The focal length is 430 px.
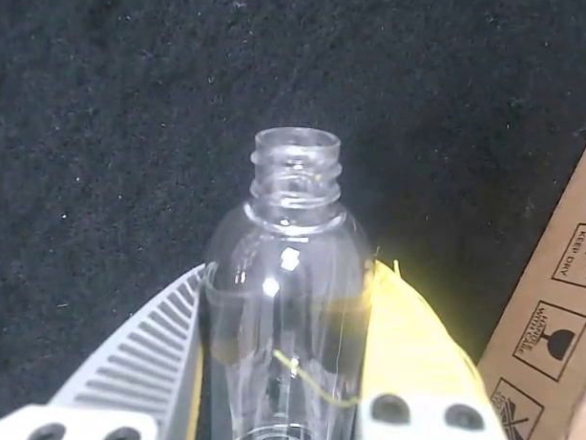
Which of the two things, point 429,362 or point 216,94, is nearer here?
point 429,362

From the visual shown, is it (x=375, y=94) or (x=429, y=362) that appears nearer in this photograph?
(x=429, y=362)

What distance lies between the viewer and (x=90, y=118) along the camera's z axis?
15.3cm

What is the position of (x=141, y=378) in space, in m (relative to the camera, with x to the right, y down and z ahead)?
(-0.030, 0.032, 0.086)

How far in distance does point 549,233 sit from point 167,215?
5.80 inches

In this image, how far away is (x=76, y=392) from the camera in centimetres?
8.0

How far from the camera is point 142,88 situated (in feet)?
0.513

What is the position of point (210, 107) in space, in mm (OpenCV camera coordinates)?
(-31, -42, 160)

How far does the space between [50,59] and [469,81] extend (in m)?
0.158

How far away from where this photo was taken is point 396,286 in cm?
11.6

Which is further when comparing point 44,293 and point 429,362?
point 44,293

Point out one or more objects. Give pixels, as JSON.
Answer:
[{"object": "clear uncapped plastic bottle", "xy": [293, 212]}]

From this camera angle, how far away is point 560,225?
169mm

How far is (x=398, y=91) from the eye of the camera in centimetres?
17.0

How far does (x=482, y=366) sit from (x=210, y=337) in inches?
4.61

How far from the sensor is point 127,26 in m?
0.155

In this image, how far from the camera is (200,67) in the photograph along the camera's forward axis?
0.522 feet

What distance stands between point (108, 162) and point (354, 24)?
4.17 inches
